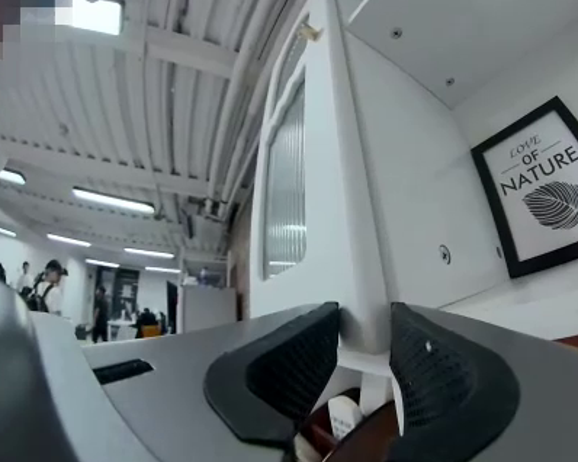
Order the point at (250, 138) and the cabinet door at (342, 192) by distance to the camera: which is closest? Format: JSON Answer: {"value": "cabinet door at (342, 192)"}
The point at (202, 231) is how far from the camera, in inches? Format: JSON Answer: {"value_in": 158.5}
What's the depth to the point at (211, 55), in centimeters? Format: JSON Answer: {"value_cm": 125.2}
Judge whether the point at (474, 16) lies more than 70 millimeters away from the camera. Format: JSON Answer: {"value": true}
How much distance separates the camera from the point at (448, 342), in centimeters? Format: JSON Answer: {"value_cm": 6.0}
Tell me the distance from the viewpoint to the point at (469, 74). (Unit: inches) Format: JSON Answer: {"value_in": 7.8}
